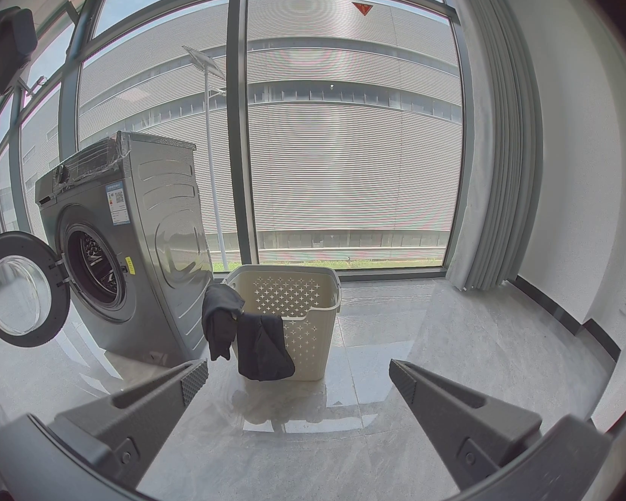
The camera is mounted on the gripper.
Q: Depth check: is the garment at (x=248, y=336) in front of the basket at (x=301, y=306) from the camera's point of view? Return JSON.
A: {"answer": true}
Q: Depth check: is the point at (x=288, y=336) in front of the point at (x=389, y=182) from the camera's point of view? Return JSON.
A: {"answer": true}
Q: Depth check: is the point at (x=241, y=109) in front of the point at (x=347, y=230) from the camera's point of view? Return JSON.
A: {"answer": true}
